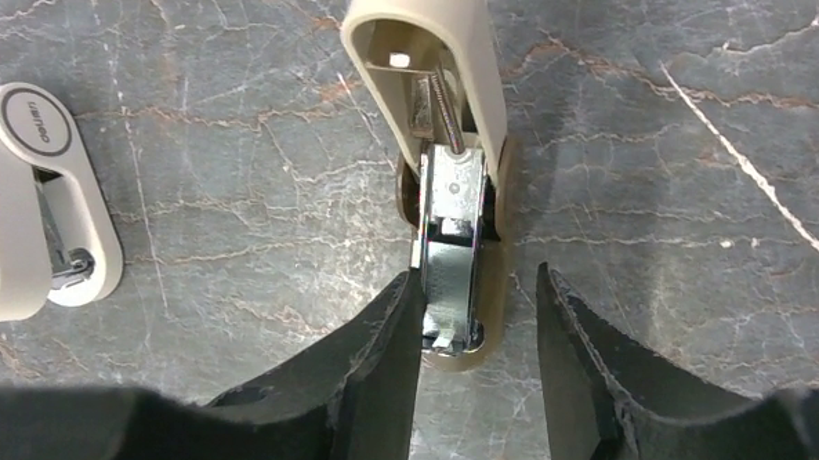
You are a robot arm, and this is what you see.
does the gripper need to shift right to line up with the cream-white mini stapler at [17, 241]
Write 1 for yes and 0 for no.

0

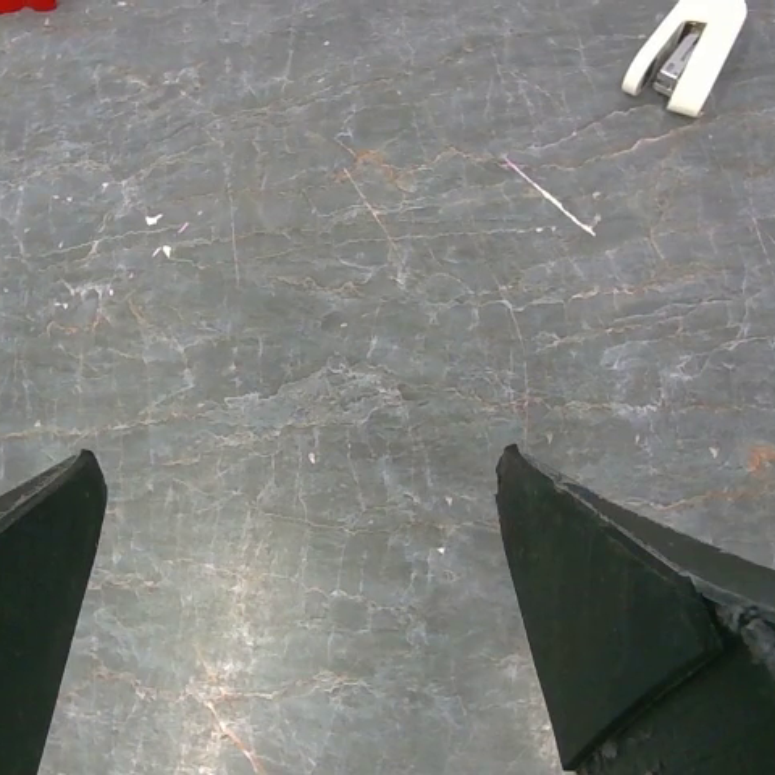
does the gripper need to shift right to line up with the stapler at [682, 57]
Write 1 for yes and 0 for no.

1

